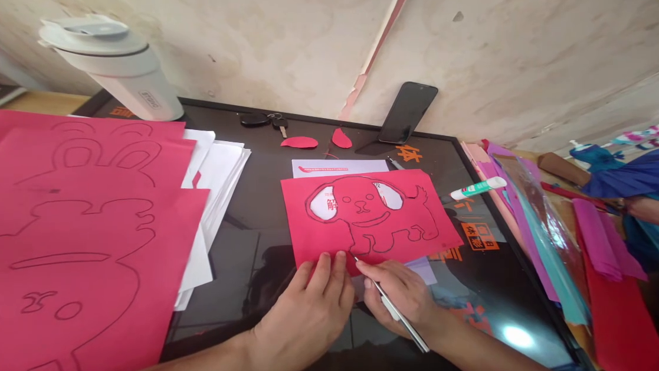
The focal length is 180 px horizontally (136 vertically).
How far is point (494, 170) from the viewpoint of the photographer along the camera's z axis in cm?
46.3

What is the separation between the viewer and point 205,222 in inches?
10.50

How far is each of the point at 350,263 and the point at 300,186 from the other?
174 mm

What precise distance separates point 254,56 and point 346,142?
9.64 inches

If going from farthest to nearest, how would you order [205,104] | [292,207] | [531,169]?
[531,169] → [205,104] → [292,207]

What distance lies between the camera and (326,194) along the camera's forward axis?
324 millimetres

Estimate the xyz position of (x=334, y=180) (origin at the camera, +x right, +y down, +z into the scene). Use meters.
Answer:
(0.011, -0.013, 0.340)

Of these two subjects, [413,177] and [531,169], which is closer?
[413,177]

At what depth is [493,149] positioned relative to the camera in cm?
52.4

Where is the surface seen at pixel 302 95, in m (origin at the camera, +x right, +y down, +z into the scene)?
(-0.055, -0.243, 0.365)

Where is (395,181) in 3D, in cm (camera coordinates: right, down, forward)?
(13.4, -1.2, 36.6)

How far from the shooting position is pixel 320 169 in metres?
0.349

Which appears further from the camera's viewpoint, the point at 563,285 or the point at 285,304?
the point at 563,285

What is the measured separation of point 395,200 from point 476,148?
1.272ft

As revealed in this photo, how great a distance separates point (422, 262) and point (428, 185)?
7.44 inches

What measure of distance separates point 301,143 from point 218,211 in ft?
0.709

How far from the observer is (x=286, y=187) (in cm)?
31.5

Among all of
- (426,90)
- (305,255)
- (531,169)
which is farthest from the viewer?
(531,169)

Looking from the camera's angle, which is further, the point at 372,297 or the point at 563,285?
the point at 563,285

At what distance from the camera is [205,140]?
0.324 m

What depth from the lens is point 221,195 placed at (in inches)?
11.38

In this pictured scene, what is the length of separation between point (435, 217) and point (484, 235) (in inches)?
4.58

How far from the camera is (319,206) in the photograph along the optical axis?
31.1cm
